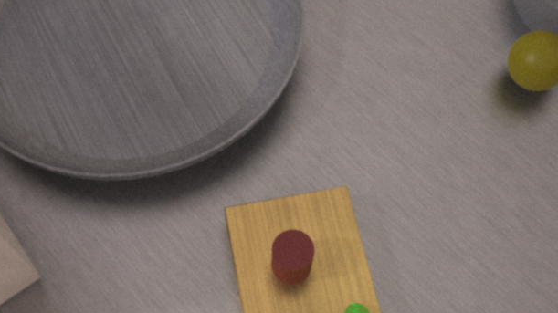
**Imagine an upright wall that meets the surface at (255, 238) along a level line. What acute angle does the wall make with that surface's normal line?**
0 deg

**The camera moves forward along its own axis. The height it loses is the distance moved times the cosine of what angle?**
26 deg

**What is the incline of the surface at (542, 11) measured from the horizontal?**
90 deg

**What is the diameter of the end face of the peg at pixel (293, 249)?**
1.7 centimetres

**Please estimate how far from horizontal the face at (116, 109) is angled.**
0 deg

